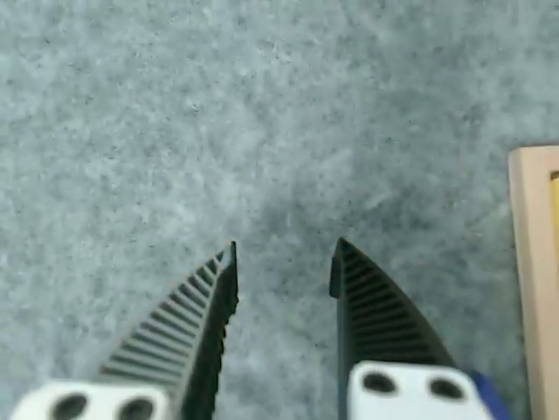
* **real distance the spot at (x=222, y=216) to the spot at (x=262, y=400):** 7 cm.
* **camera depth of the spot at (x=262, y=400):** 15 cm.
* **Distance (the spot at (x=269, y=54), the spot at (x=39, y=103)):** 10 cm.
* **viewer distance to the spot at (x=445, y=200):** 16 cm.
